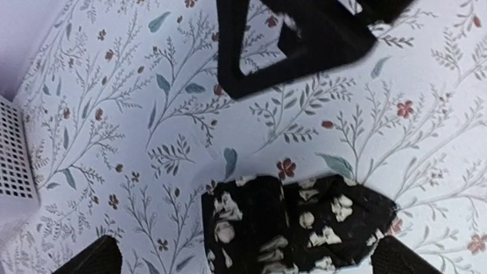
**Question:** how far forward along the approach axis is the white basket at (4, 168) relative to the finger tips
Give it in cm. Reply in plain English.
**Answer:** Close to 18.1 centimetres.

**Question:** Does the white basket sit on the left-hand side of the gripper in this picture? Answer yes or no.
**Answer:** yes

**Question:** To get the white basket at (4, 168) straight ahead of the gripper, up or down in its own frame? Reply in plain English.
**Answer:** It's down.

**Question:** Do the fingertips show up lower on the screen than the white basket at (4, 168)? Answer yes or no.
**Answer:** Yes.

